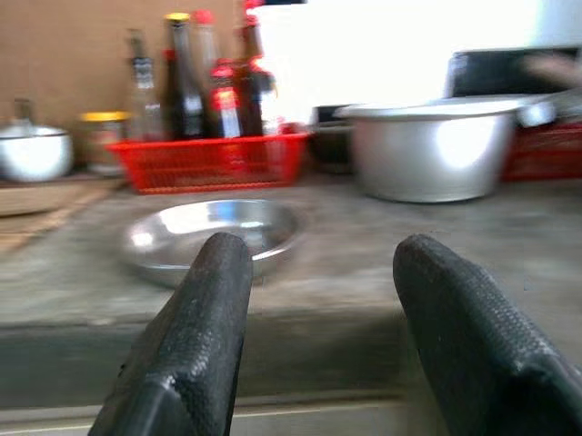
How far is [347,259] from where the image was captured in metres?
0.322

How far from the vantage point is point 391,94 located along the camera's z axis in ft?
2.437

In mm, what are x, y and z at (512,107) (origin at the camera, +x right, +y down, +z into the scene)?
(242, -117, 398)

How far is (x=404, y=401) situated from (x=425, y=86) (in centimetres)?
63.9

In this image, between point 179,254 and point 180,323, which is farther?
point 179,254

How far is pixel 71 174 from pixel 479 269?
30.80 inches

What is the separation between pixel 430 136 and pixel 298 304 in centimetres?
26.6

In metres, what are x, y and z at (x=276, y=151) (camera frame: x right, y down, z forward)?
(-0.020, -0.093, 0.540)

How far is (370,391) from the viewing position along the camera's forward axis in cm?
27.4

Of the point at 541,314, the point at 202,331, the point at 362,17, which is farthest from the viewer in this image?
the point at 362,17

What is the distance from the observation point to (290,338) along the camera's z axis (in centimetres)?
25.7

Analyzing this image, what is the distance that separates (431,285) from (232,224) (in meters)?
0.325

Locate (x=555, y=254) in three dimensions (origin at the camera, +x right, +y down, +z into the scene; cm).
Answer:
(22.6, 3.4, 31.2)

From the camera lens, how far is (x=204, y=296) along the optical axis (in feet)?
0.225

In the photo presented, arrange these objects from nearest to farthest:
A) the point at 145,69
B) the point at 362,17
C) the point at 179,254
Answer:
the point at 179,254 < the point at 145,69 < the point at 362,17

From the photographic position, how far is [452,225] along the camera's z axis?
1.269 feet

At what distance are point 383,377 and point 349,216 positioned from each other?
0.647ft

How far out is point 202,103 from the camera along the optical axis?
575 mm

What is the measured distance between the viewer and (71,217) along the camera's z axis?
477mm

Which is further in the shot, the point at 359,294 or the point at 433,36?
the point at 433,36

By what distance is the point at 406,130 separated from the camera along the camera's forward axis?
1.380 feet

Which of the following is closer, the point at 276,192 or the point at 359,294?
the point at 359,294

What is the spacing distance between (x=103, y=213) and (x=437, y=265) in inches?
19.55
